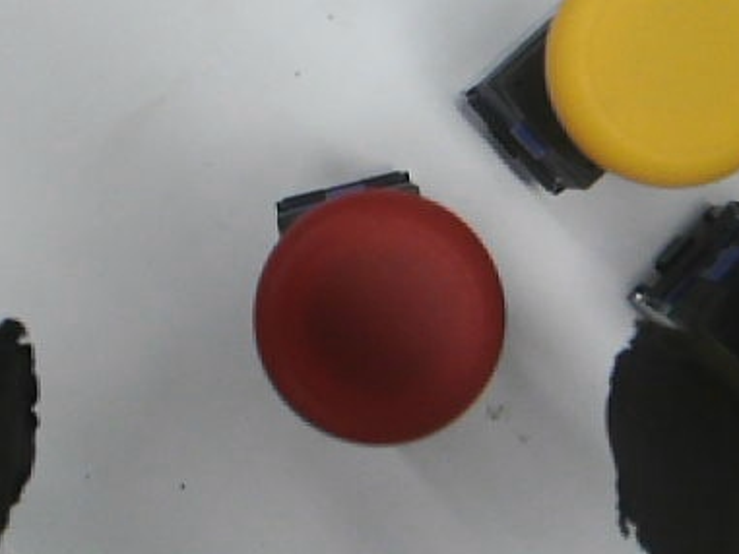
**Question:** For this image, determine the depth of the point at <425, 41>. Report lengths in centimeters. A rough figure will do. Just the number.
**Answer:** 21

**Question:** Estimate the distance that separates the point at <425, 41> and the point at <485, 148>. Report lengths in centimeters. A rough figure will do. Just the number.
**Answer:** 3

**Question:** Can you tell how far the point at <485, 148> is from the camera? Report lengths in centimeters. A rough figure will do. Just the number.
**Answer:** 22

